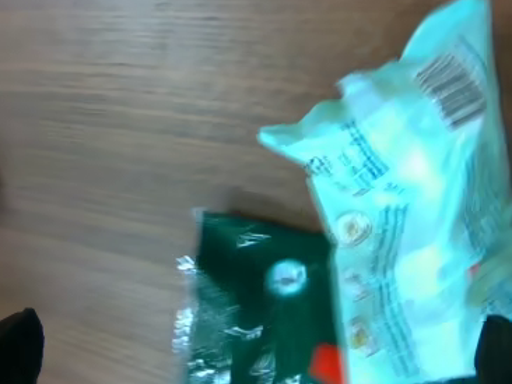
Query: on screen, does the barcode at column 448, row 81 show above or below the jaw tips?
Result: Above.
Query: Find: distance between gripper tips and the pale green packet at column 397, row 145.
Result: 0.072 metres.
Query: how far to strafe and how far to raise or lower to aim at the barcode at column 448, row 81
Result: 0.055 metres right, 0.040 metres up.
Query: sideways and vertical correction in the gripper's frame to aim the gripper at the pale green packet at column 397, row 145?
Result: 0.041 metres right, 0.021 metres up.
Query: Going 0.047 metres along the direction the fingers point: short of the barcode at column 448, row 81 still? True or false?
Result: True.
